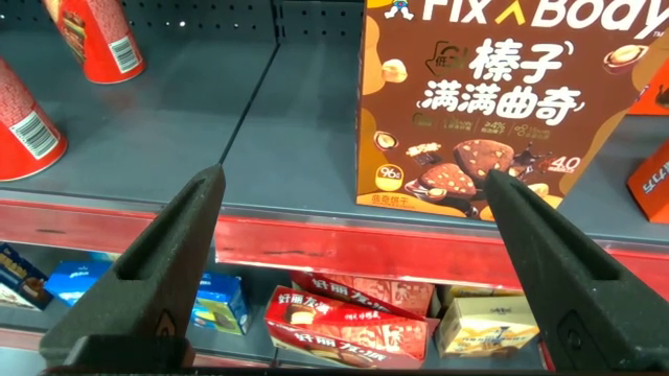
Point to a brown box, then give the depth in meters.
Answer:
(497, 104), 0.180 meters

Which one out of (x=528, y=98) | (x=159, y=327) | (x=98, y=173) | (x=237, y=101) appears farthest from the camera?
(x=237, y=101)

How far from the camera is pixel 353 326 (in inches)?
19.82

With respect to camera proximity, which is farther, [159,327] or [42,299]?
[42,299]

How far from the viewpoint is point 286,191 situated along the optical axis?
27.6 cm

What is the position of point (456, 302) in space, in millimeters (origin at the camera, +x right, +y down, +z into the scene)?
(182, 170, 506)

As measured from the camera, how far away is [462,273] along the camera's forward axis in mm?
254

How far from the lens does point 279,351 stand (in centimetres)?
59.1

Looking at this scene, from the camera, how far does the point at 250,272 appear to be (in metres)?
0.672

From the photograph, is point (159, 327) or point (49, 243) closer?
point (159, 327)

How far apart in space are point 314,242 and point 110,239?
17.6cm

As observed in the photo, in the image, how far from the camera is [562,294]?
3.17 inches

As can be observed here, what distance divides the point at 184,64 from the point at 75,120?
0.138 m

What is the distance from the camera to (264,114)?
1.146 feet

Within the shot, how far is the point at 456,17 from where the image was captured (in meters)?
0.152

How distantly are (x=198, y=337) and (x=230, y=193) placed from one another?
45.2cm

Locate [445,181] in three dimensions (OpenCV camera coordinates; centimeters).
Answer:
(7.5, -0.4, 22.8)
